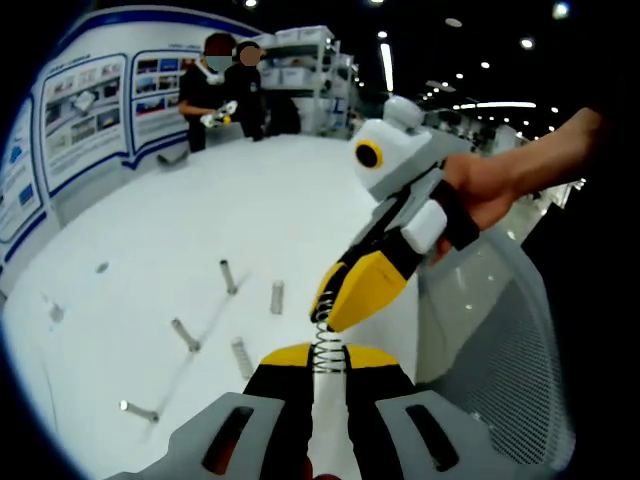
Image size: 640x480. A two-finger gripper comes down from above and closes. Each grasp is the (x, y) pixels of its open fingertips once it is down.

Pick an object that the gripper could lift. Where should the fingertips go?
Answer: [[265, 297], [290, 298]]

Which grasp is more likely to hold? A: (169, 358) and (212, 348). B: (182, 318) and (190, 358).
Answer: B

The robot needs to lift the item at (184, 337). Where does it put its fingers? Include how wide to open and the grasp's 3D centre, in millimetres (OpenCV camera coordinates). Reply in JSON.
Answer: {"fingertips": [[184, 326], [186, 349]], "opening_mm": 32, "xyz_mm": [-157, 106, 188]}

